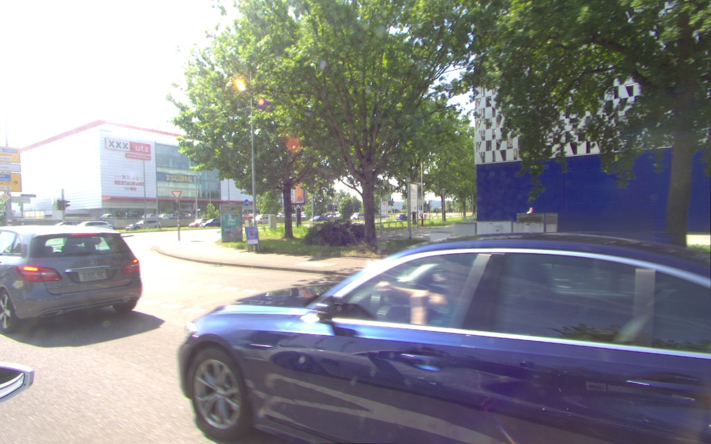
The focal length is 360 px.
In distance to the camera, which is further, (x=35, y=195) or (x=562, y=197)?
(x=35, y=195)

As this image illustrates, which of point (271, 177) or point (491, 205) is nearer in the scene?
point (271, 177)

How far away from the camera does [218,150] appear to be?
27157 mm

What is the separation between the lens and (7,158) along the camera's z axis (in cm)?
2359

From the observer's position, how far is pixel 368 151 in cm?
1568

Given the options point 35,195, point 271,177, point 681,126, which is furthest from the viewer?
point 35,195

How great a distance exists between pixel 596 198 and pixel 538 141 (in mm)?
13164

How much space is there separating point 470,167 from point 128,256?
5464 cm

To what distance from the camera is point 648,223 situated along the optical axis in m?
21.6

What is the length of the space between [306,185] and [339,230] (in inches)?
472

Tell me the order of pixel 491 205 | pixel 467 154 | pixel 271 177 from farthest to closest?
pixel 467 154 → pixel 491 205 → pixel 271 177

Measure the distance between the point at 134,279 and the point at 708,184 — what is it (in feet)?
89.9

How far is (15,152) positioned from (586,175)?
3713 centimetres

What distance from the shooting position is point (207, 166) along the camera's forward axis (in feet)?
82.3

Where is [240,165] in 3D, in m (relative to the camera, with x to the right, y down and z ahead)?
(-8.71, -4.62, 27.47)

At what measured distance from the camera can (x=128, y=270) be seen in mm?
6174

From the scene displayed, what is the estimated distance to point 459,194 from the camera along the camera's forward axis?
6468 cm

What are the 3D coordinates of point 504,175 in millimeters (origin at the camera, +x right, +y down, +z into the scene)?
(10516, -3648, 25794)

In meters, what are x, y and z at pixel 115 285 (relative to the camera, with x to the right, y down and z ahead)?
(-3.94, 0.90, 5.97)

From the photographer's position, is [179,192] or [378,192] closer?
[179,192]

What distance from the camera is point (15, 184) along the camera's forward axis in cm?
2391

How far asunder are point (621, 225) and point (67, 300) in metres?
12.9

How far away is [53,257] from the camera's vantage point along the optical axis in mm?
5369
